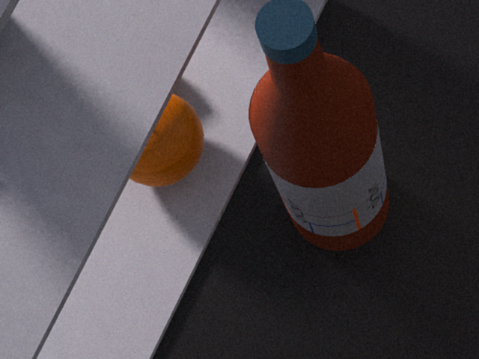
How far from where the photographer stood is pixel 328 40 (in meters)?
0.88

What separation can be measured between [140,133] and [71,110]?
0.05m

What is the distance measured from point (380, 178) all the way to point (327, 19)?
0.635 feet

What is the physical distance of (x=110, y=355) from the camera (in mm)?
816

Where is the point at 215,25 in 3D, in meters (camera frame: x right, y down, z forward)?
(-0.019, -0.126, 0.890)

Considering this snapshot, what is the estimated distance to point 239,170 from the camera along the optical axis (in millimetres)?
846

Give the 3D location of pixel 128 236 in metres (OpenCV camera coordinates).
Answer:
(-0.086, 0.044, 0.844)

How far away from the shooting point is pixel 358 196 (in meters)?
0.71

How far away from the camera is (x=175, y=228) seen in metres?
0.84

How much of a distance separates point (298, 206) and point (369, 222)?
0.244 ft

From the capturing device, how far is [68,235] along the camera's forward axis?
2.093 ft

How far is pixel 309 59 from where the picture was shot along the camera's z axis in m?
0.57

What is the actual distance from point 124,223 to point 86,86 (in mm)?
203

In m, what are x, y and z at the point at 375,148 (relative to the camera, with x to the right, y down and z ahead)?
(0.085, -0.019, 0.684)

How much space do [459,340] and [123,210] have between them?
0.27 meters

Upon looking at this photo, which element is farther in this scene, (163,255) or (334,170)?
(163,255)

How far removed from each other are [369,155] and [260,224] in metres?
0.18

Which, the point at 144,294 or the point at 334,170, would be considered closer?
the point at 334,170

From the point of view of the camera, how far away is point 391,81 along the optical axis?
2.801ft

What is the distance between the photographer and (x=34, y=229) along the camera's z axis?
2.109 ft
